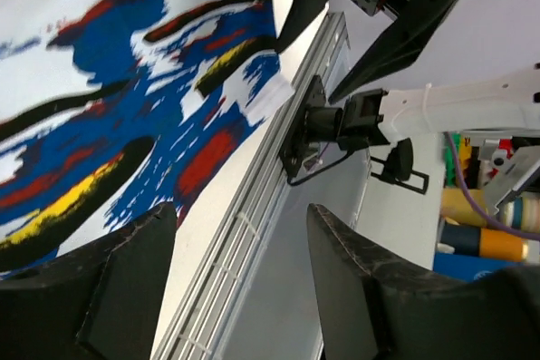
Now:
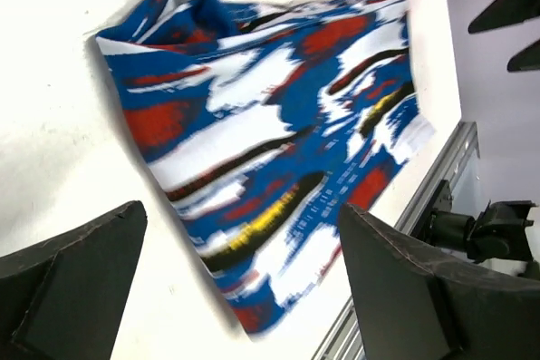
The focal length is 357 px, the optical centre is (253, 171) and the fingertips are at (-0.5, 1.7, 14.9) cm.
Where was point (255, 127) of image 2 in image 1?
[38, 78]
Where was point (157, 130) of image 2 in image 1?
out of view
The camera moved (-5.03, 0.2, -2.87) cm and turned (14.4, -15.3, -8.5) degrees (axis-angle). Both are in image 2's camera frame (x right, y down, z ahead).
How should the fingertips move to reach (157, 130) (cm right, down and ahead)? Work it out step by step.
In image 1: out of view, so can't triangulate
Estimated depth ≈ 22.1 cm
Right of the camera = (x − centre x) × depth ÷ focal length = (157 − 253) × 22.1 ÷ 357 = -5.9 cm
Down from the camera = (y − centre y) × depth ÷ focal length = (130 − 171) × 22.1 ÷ 357 = -2.5 cm
Offset = (right, down, depth) − fingertips = (-5.9, -2.5, 22.1) − (-0.5, 1.7, 14.9) = (-5.4, -4.2, 7.2) cm
Between the fingers? no
